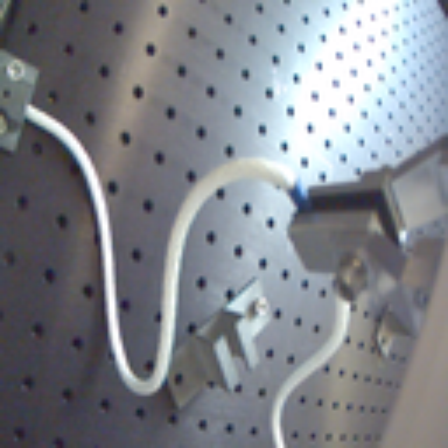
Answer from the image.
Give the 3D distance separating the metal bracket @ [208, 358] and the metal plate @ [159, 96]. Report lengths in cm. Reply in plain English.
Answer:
In the real scene, the metal bracket @ [208, 358] and the metal plate @ [159, 96] are separated by 13.3 centimeters, point to point.
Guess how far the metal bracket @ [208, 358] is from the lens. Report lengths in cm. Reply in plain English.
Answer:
The metal bracket @ [208, 358] has a depth from the camera of 23.6 centimeters.
